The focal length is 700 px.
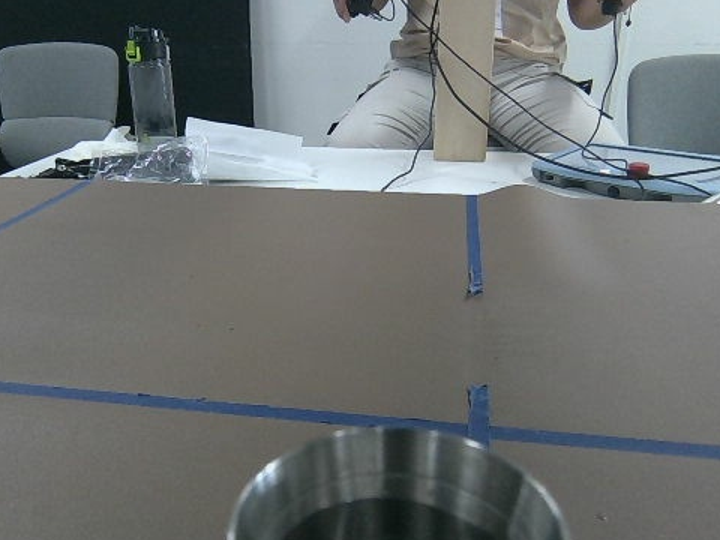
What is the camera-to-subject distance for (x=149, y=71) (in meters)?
1.12

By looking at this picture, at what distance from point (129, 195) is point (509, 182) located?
2.146 ft

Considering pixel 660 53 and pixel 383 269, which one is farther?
pixel 660 53

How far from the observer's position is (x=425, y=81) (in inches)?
62.19

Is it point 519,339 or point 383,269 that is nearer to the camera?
point 519,339

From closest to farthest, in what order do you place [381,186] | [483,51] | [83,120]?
1. [381,186]
2. [483,51]
3. [83,120]

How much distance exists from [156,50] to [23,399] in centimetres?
90.0

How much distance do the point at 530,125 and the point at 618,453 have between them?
1.29 metres

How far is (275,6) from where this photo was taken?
2455 mm

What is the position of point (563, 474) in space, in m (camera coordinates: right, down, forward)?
(0.085, 0.085, 0.292)

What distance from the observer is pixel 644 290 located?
0.47 metres

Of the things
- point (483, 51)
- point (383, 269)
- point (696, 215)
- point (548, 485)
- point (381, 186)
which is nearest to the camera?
point (548, 485)

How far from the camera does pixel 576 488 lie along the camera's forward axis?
285 mm

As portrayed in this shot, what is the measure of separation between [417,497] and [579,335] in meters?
0.32

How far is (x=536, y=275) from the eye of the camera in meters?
0.49

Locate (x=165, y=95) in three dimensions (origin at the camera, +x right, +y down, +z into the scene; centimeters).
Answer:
(-32.3, -29.1, 115.7)

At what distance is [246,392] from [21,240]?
12.45 inches

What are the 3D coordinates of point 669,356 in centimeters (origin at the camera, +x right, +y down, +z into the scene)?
(16.9, 4.7, 38.8)

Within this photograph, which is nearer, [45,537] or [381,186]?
[45,537]

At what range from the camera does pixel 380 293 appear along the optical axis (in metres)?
0.47

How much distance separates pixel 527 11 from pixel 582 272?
1272 millimetres

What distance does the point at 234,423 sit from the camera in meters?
0.32

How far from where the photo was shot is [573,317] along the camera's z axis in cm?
43.4
